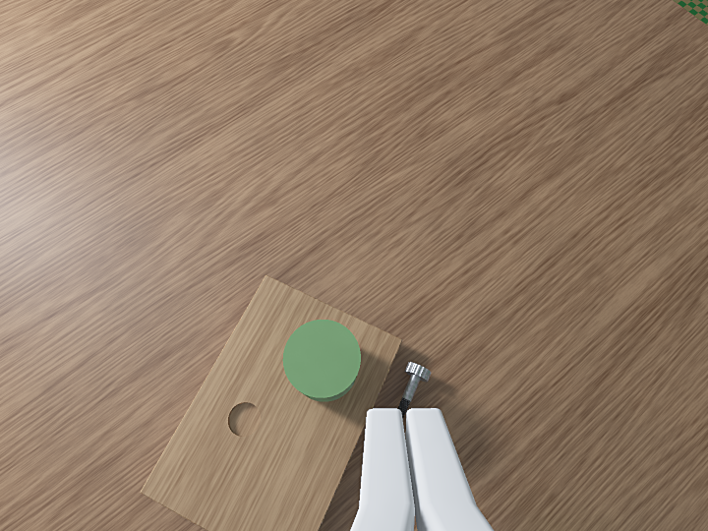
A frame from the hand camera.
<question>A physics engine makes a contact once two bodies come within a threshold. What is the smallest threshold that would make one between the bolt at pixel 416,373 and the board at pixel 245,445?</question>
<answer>~0.9 centimeters.</answer>
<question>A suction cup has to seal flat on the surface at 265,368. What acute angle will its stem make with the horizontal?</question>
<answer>~90°.</answer>
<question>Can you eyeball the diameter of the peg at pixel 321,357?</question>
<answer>~3.8 centimeters.</answer>
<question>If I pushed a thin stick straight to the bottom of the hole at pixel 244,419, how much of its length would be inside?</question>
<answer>~0.3 centimeters.</answer>
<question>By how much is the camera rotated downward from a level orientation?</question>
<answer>~70°.</answer>
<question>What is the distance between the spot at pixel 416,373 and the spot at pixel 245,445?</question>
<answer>~10.1 centimeters.</answer>
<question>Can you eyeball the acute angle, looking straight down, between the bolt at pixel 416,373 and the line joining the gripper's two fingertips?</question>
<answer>~64°.</answer>
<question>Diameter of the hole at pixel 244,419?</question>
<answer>~1.8 centimeters.</answer>
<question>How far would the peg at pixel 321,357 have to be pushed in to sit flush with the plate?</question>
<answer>~4.0 centimeters.</answer>
